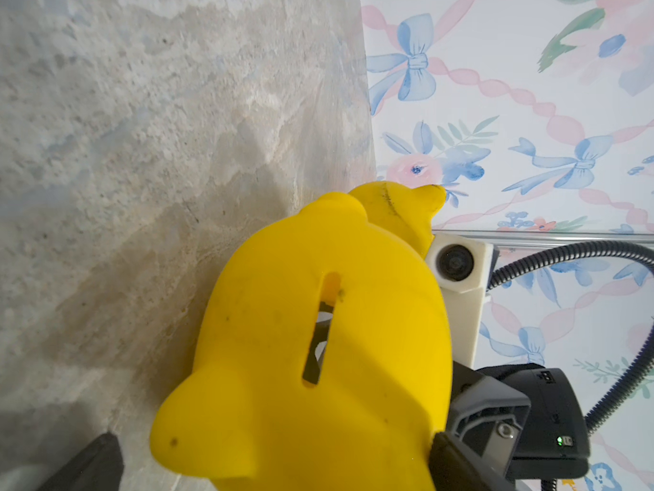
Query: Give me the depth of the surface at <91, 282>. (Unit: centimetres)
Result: 8.3
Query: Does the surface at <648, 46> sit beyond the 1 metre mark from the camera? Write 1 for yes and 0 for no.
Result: 0
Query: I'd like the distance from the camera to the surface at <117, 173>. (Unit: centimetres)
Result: 9.1
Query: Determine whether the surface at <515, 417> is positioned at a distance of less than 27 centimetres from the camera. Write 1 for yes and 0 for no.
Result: 1
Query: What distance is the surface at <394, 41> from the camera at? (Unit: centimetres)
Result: 54.2
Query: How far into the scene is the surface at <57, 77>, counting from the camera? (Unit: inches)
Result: 2.9
